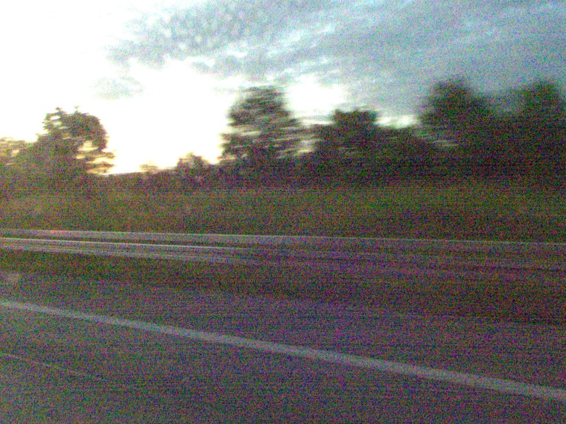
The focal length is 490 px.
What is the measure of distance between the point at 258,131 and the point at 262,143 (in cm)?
205

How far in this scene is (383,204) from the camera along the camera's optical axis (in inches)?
502

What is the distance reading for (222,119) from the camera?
86.4 ft

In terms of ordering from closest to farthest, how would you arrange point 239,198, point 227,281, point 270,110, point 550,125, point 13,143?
point 227,281, point 239,198, point 270,110, point 550,125, point 13,143

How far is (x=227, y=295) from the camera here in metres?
8.38

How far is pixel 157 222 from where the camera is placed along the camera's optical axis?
15355 mm

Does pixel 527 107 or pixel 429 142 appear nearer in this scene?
pixel 527 107

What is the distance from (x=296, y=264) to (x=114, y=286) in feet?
12.1

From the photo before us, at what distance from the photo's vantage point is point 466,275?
7.25 m

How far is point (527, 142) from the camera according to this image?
36172 mm

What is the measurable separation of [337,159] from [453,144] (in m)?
11.4

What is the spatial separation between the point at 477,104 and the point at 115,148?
35701mm

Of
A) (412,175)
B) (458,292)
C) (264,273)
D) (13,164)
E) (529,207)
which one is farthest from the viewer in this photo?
(13,164)

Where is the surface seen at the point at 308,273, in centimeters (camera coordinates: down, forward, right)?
(107, 894, 45)

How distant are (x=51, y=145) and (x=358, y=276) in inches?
1841

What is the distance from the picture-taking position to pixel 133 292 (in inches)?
345

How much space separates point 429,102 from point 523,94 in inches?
293

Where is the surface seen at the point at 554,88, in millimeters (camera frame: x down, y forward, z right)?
(-8501, 35800, 19391)

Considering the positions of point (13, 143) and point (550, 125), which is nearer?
point (550, 125)

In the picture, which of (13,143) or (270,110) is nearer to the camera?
(270,110)

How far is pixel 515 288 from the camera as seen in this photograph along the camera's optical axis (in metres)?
7.23

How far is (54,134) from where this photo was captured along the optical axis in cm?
4879

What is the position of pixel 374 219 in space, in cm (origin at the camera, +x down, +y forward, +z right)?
(17, 1246, 231)
